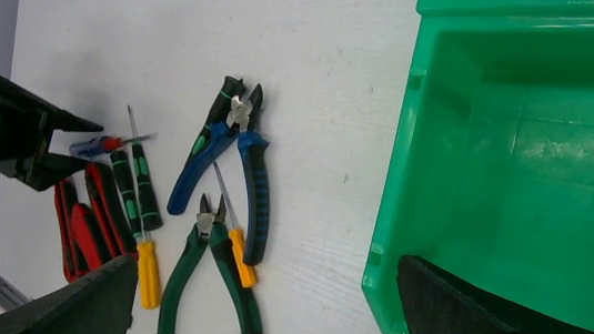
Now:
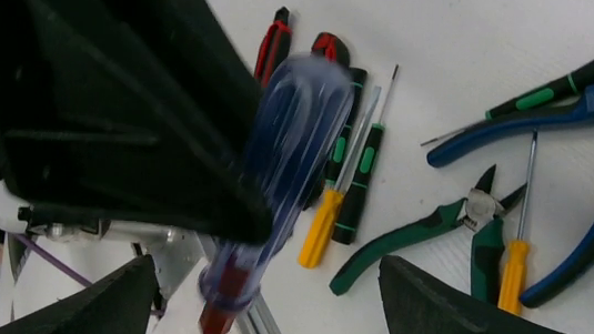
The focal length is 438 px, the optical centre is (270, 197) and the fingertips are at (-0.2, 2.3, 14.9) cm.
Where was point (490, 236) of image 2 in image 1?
[217, 236]
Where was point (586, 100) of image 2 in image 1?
[212, 132]
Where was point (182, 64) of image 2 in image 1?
out of view
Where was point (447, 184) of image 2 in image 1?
[188, 220]
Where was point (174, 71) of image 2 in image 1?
out of view
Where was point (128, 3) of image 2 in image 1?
out of view
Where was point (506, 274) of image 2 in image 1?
[235, 254]
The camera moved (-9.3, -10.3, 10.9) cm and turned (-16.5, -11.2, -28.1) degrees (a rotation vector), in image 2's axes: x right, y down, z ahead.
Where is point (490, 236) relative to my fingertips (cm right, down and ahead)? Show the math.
In image 1: (217, 236)
Lens distortion: small
With the camera's turn undone = (217, 236) rotated by (16.5, 11.2, 28.1) degrees = (319, 104)
Disparity in x = 319 − 490 = -171 px
Pixels from centre = 319 − 270 = 49 px
Depth = (focal length × move right − pixels from centre × move ahead) ÷ disparity = (438 × (-9.3) − 49 × 10.9) ÷ (-171) = (-4073.4 − 534.1) ÷ (-171) = -4607.5 ÷ (-171) = 26.9 cm
Right of the camera = (x − centre x) × depth ÷ focal length = (490 − 270) × 26.9 ÷ 438 = 13.5 cm
Down from the camera = (y − centre y) × depth ÷ focal length = (236 − 197) × 26.9 ÷ 438 = 2.4 cm
Offset = (right, down, depth) − fingertips = (13.5, 2.4, 26.9) − (-0.2, 2.3, 14.9) = (13.7, 0.1, 12.0) cm
Would the fingertips close on that exact spot? no
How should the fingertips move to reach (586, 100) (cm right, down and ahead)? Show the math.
In image 1: (212, 132)
Lens distortion: small
With the camera's turn undone = (212, 132) rotated by (16.5, 11.2, 28.1) degrees = (367, -3)
Disparity in x = 367 − 586 = -219 px
Pixels from centre = 367 − 270 = 97 px
Depth = (focal length × move right − pixels from centre × move ahead) ÷ disparity = (438 × (-9.3) − 97 × 10.9) ÷ (-219) = (-4073.4 − 1057.3) ÷ (-219) = -5130.7 ÷ (-219) = 23.4 cm
Right of the camera ≈ 17.1 cm
Down from the camera ≈ -5.2 cm
Offset = (right, down, depth) − fingertips = (17.1, -5.2, 23.4) − (-0.2, 2.3, 14.9) = (17.3, -7.5, 8.5) cm
Would the fingertips close on that exact spot? no
